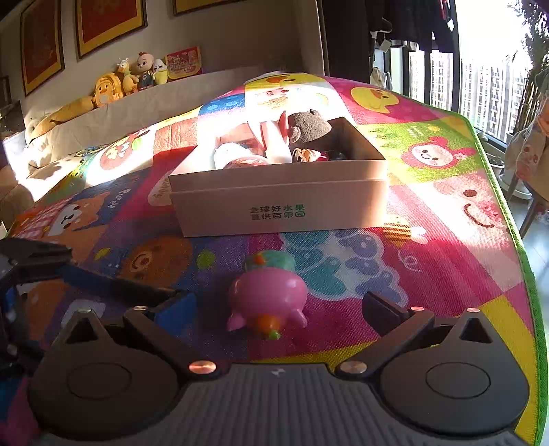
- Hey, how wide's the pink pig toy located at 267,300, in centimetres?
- About 4.5 cm.
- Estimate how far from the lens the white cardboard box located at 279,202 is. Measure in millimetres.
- About 222 mm.
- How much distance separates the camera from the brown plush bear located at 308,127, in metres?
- About 0.300 m.
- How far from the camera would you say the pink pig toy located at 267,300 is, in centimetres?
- About 14.2 cm.
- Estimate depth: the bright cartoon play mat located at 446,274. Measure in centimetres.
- About 17.4 cm.
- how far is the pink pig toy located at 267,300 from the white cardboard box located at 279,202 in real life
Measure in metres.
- About 0.103 m.
